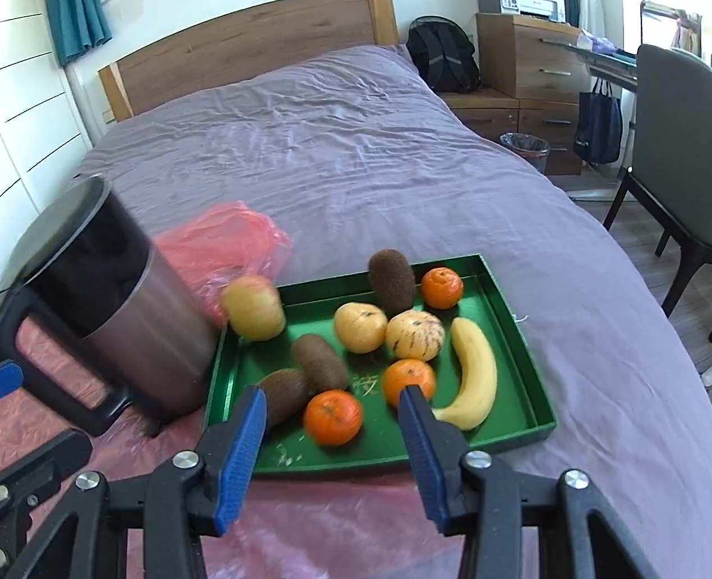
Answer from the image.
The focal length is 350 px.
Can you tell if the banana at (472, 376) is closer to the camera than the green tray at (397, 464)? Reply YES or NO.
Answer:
NO
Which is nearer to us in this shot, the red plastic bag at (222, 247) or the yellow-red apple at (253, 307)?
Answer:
Between the red plastic bag at (222, 247) and the yellow-red apple at (253, 307), the lens is nearest to the yellow-red apple.
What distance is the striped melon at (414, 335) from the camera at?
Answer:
From the look of it, the striped melon at (414, 335) is 29.7 cm from the camera.
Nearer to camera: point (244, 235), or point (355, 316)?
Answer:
Weighing point (244, 235) against point (355, 316) for camera distance, the nearer is point (355, 316).
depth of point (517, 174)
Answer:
From the viewpoint of this photo, point (517, 174) is 58.3 cm away.
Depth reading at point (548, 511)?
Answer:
The camera is separated from point (548, 511) by 6.2 cm.
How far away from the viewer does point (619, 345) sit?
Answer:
The z-distance from the camera to point (619, 345) is 28.2 cm.
